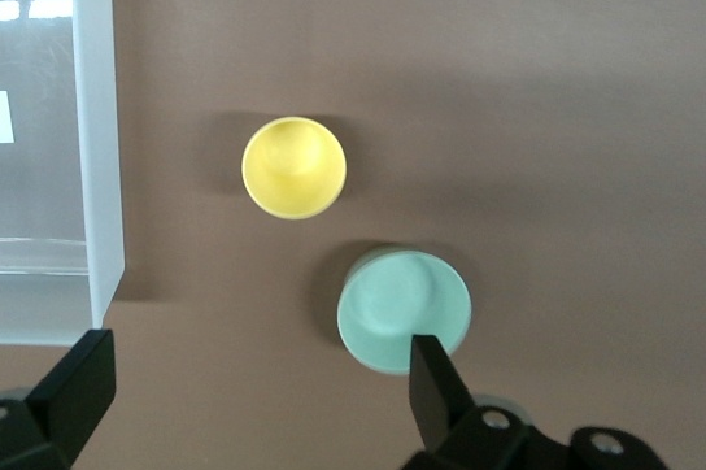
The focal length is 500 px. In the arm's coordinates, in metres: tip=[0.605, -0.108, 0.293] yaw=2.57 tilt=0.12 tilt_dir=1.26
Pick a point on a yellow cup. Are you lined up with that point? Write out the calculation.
Yellow cup: at (295, 159)
Where the gripper would land: (272, 179)
Gap right in the image ≈ 0.020 m
Gap up in the image ≈ 0.013 m
Image right, in the arm's axes = (cos(yaw), sin(yaw)) = (cos(2.57), sin(2.57)) = (-0.841, 0.541)
Image up, in the arm's axes = (-sin(yaw), cos(yaw)) = (-0.541, -0.841)
Move = gap right * image right + gap up * image up = 0.020 * (-0.841, 0.541) + 0.013 * (-0.541, -0.841) = (-0.024, 0.000) m
Target = tip + move = (0.605, -0.108) + (-0.024, 0.000) = (0.581, -0.108) m
Distance to move = sqrt((-0.024)^2 + 0.000^2) = 0.024 m
Lined up (within 0.02 m)? 0.024 >= 0.02, so no
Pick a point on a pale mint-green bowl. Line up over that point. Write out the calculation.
Pale mint-green bowl: at (401, 292)
Where the gripper would land: (272, 179)
Gap right in the image ≈ 0.121 m
Gap up in the image ≈ -0.122 m
Image right, in the arm's axes = (cos(yaw), sin(yaw)) = (cos(2.57), sin(2.57)) = (-0.841, 0.541)
Image up, in the arm's axes = (-sin(yaw), cos(yaw)) = (-0.541, -0.841)
Move = gap right * image right + gap up * image up = 0.121 * (-0.841, 0.541) + (-0.122) * (-0.541, -0.841) = (-0.036, 0.168) m
Target = tip + move = (0.605, -0.108) + (-0.036, 0.168) = (0.569, 0.060) m
Distance to move = sqrt((-0.036)^2 + 0.168^2) = 0.172 m
Lined up already (within 0.02 m)? 0.172 >= 0.02, so no
